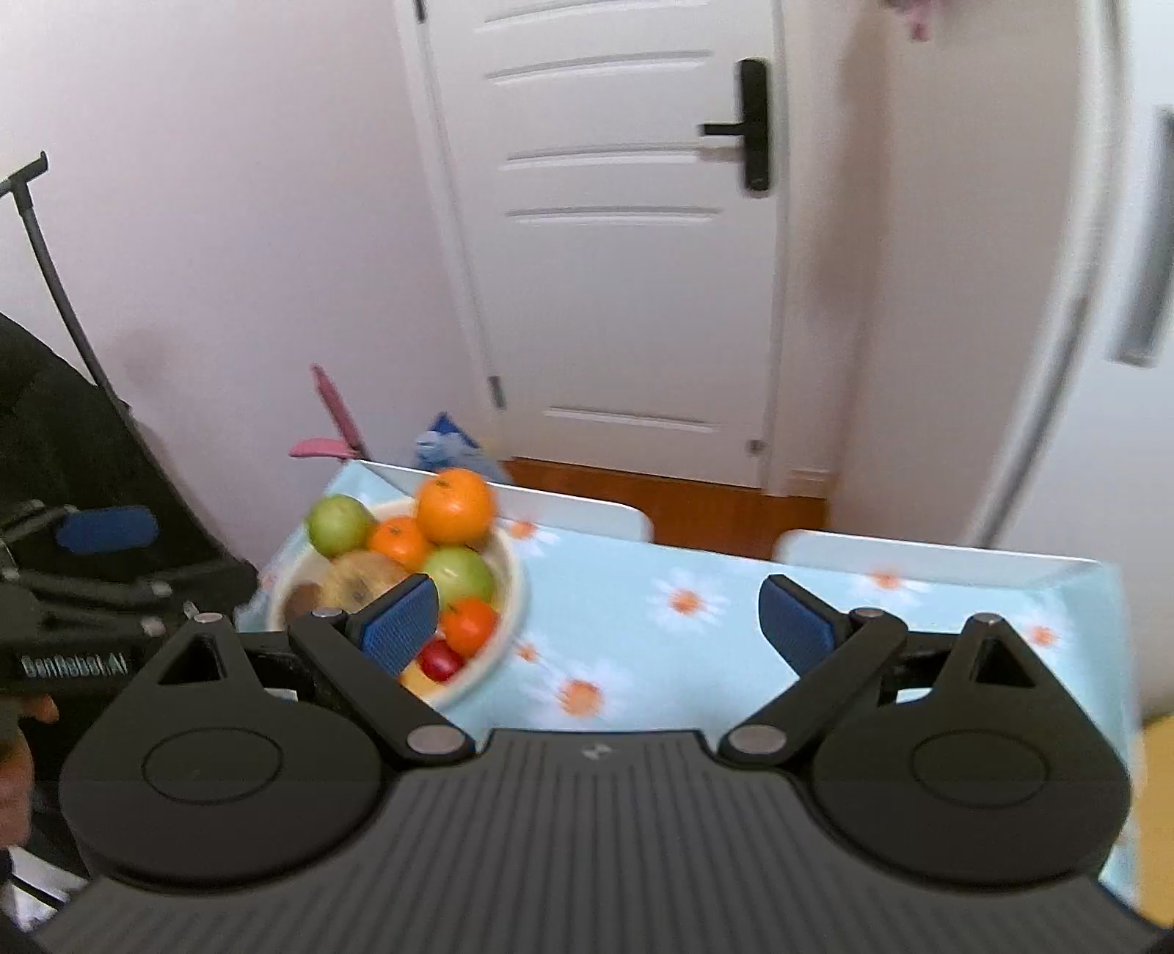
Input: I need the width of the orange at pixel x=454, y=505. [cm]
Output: Close to 5.6 centimetres.
